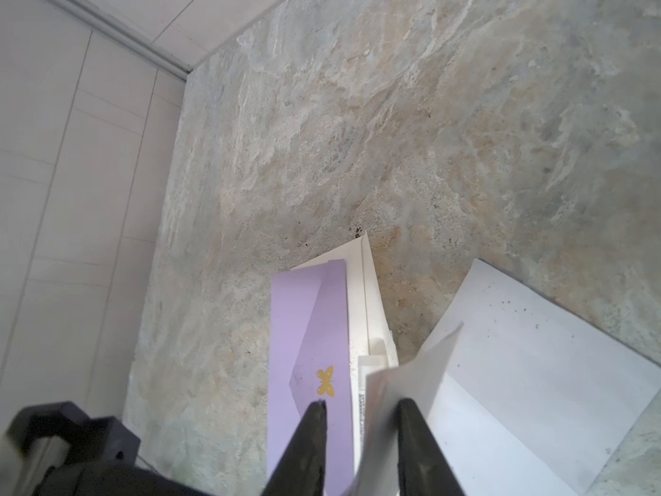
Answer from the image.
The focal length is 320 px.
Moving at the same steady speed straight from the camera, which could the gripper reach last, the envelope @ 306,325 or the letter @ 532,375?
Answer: The envelope
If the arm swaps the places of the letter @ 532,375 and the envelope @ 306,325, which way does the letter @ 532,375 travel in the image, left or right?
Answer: Left
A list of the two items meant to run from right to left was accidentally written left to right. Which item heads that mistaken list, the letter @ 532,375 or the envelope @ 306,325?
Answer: The envelope
